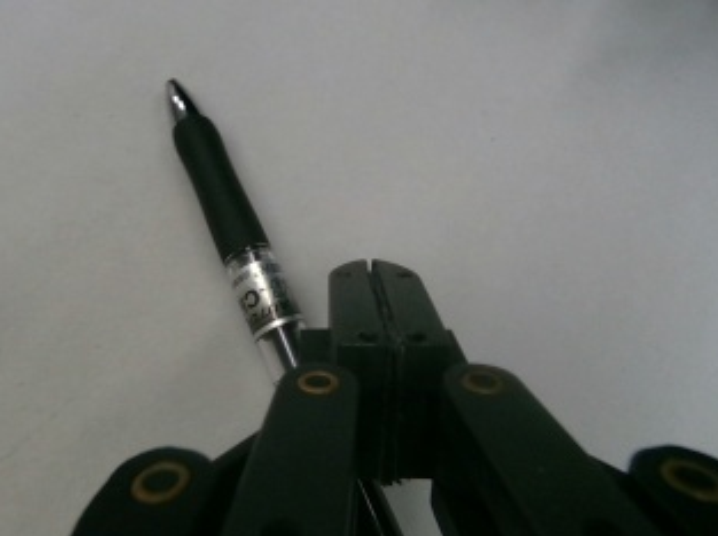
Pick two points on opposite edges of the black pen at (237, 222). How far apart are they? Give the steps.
Real span ≈ 1.1 cm
Opposite edges: (212, 234), (253, 215)
Apparent span = √((253 - 212)² + (234 - 215)²) = 45 px
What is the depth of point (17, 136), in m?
0.13
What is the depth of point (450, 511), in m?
0.07
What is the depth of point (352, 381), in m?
0.07
